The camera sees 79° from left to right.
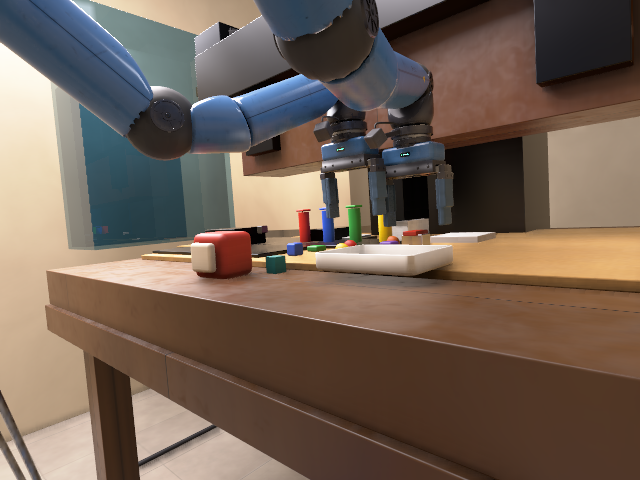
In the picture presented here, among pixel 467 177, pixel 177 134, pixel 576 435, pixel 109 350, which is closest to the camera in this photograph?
pixel 576 435

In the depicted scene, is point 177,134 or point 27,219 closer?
point 177,134

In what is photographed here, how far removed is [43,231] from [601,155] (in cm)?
235.4

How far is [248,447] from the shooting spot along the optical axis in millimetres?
1493

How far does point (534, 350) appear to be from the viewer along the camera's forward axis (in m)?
0.227

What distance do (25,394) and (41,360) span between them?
146 mm

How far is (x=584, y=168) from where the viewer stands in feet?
5.120

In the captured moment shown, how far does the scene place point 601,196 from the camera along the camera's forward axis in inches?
60.31

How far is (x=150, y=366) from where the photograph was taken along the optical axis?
0.538 metres

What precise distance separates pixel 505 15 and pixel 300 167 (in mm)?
587

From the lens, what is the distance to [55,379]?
5.825ft

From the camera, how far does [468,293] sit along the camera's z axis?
0.383 m

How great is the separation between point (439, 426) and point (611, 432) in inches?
3.77

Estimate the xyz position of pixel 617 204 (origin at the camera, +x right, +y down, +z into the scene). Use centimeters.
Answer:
(114.0, -13.6, 150.0)

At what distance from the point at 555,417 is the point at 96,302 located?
71.2 cm

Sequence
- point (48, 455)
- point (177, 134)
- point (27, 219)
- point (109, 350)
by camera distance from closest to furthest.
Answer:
point (177, 134)
point (109, 350)
point (48, 455)
point (27, 219)

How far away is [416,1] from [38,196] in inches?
69.50

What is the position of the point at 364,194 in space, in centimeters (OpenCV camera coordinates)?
(19.9, -20.3, 174.9)

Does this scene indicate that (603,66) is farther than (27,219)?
No

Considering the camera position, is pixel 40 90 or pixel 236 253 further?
pixel 40 90

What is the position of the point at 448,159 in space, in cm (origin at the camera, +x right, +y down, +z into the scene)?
(33.8, -21.1, 102.8)

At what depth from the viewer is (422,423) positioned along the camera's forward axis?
0.266m

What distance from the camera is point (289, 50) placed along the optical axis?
1.179 feet
